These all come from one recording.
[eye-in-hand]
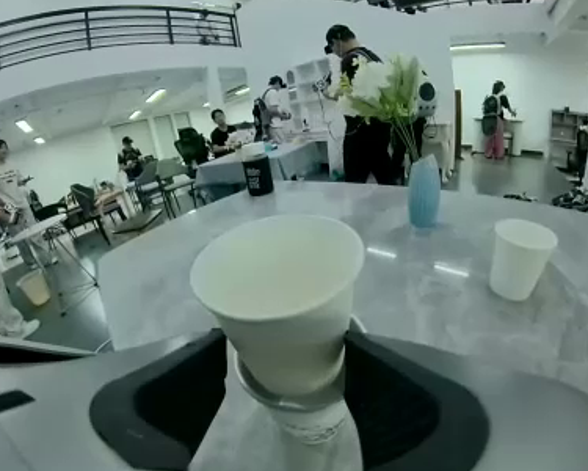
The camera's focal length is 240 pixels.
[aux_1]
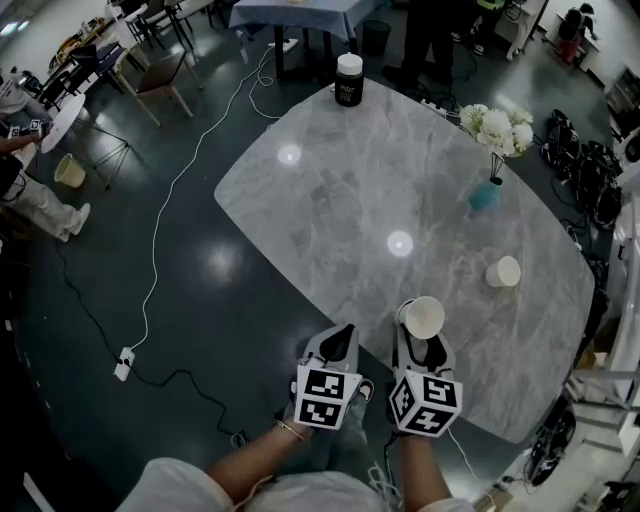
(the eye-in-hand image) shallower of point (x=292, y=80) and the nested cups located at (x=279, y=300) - The nested cups located at (x=279, y=300)
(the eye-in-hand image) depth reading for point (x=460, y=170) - 3.11 m
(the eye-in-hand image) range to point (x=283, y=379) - 0.10 m
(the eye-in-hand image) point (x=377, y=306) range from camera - 0.26 m
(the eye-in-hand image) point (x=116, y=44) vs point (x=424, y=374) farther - Point (x=116, y=44)
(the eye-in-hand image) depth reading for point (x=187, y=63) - 3.39 m
